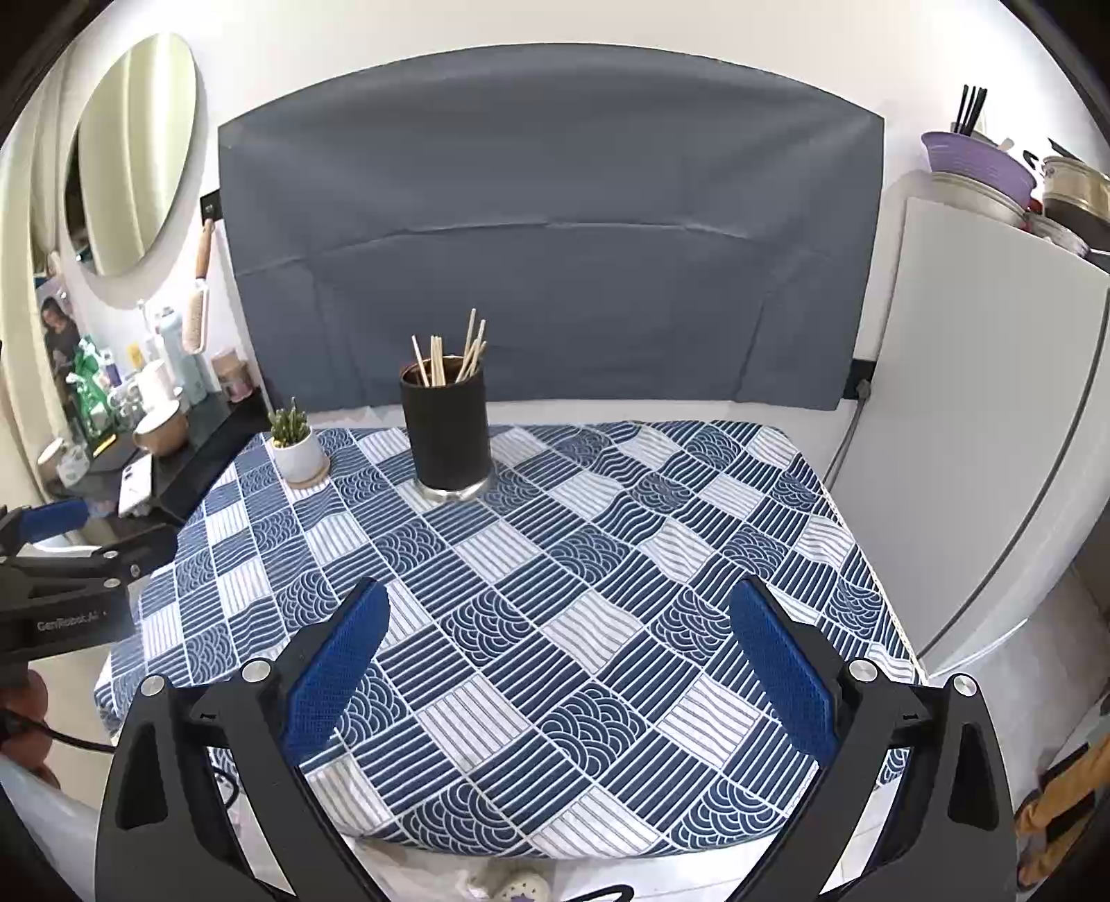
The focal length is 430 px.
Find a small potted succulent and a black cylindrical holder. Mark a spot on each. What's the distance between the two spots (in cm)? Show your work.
Small potted succulent: pixel (298, 455), depth ≈ 53.5 cm
Black cylindrical holder: pixel (449, 430), depth ≈ 49.6 cm
Difference across the image ≈ 24.3 cm
Depth difference = 53.5 − 49.6 = 3.9 cm
Distance = √(difference across the image² + depth difference²) = √(24.3² + 3.9²) = 24.6 cm
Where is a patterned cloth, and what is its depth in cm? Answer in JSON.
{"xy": [560, 693], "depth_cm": 34.0}
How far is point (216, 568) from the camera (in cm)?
42.6
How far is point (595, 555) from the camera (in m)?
0.474
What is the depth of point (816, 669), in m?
0.067
